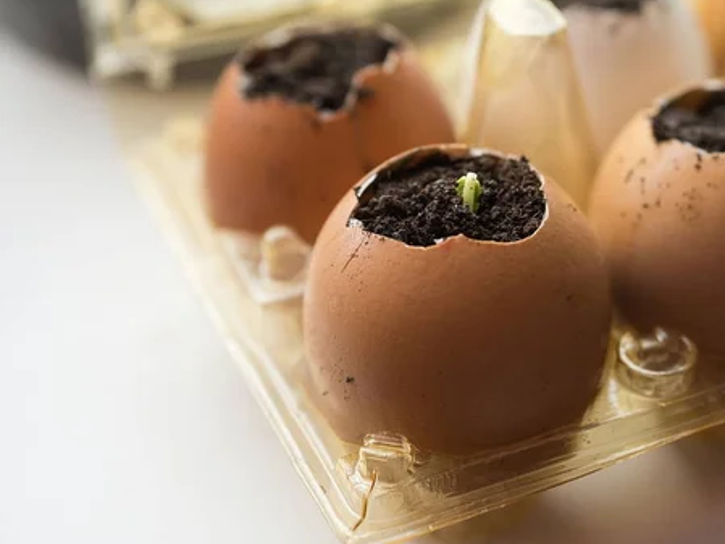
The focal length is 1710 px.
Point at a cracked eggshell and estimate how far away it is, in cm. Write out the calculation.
Pixel: (456, 330)
Endpoints: (307, 339), (611, 317)
Size in the image = √((611 − 307)² + (339 − 317)²) = 305 px
Real size ≈ 4.4 cm
Distance from the camera = focal length × real size ÷ size in the image = 1710 × 4.4 ÷ 305 = 24.7 cm
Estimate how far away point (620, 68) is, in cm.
30.6
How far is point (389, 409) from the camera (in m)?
0.249
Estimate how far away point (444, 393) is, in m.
0.245
